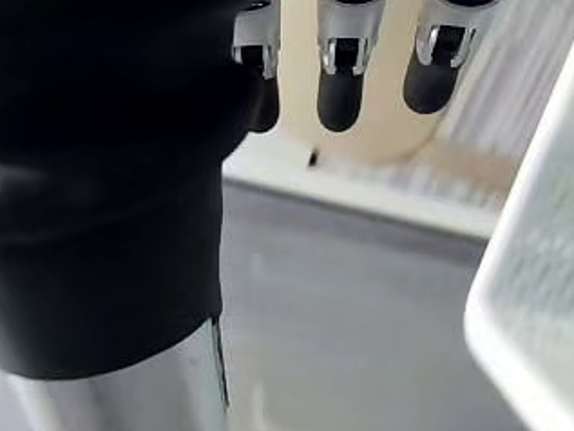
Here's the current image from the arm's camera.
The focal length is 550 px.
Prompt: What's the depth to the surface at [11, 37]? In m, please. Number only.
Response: 0.045

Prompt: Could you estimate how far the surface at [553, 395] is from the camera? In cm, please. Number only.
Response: 25.9

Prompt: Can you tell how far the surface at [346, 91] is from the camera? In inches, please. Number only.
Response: 7.2

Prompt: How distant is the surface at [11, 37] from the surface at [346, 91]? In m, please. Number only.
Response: 0.146

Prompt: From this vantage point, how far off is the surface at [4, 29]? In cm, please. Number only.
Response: 4.5

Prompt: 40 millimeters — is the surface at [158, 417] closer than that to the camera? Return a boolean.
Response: False

